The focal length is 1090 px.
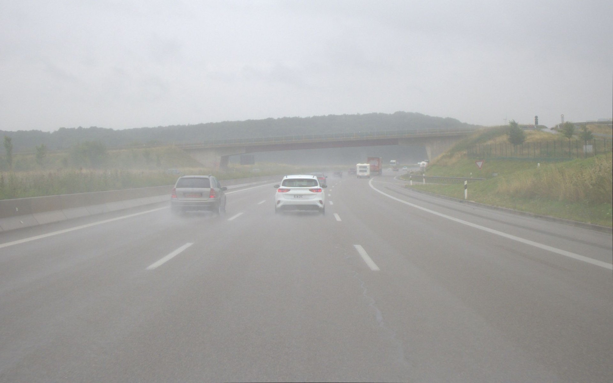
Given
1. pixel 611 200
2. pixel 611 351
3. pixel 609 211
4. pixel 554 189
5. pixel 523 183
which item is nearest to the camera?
pixel 611 351

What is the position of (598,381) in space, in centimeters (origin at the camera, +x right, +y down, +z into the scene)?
(219, 143, 812)

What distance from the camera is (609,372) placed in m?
8.53

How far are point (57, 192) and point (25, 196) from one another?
11.4 ft

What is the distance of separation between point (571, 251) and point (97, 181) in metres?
22.8

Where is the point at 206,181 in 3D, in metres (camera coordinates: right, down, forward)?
(-3.23, -0.20, 35.89)

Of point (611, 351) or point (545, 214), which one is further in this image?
point (545, 214)

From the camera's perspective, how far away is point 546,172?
6287 centimetres

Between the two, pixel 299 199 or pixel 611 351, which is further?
pixel 299 199

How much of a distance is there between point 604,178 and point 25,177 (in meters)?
22.2

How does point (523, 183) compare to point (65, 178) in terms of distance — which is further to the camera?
point (523, 183)

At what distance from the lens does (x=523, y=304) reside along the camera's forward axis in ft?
41.6

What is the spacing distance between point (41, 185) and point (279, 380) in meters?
27.4

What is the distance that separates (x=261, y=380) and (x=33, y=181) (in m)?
25.5

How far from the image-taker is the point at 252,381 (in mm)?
7981

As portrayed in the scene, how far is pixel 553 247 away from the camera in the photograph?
2231 centimetres

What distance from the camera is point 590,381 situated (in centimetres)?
802

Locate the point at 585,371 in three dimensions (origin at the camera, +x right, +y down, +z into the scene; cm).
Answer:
(218, 141, 849)

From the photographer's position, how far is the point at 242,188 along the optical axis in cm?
3595

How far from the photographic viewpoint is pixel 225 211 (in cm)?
3610

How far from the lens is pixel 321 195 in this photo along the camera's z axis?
37427 millimetres

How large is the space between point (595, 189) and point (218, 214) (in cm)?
1664

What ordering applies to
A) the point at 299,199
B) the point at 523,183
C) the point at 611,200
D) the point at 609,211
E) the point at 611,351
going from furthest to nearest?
the point at 523,183, the point at 611,200, the point at 299,199, the point at 609,211, the point at 611,351
